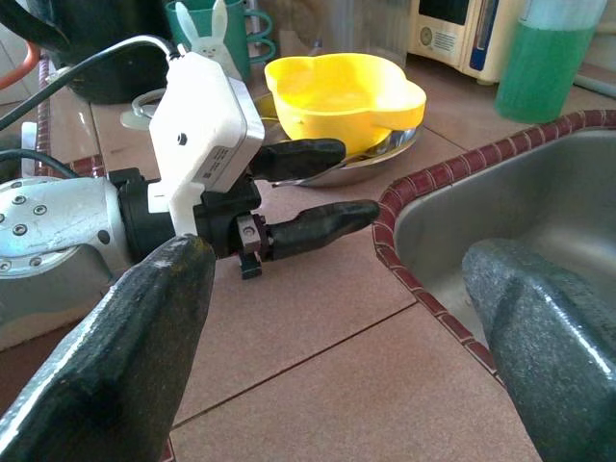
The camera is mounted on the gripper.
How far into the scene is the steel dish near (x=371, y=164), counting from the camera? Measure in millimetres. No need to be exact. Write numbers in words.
Two hundred eighty-five millimetres.

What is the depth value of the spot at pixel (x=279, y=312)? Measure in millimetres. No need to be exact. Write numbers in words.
Two hundred nineteen millimetres.

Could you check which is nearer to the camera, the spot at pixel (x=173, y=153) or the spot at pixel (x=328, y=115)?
The spot at pixel (x=173, y=153).

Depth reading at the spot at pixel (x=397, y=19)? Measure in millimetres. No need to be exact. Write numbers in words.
Three hundred ninety millimetres.

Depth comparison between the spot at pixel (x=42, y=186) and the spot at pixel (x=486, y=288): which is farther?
The spot at pixel (x=42, y=186).

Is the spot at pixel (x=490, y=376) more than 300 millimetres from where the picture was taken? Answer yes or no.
No.

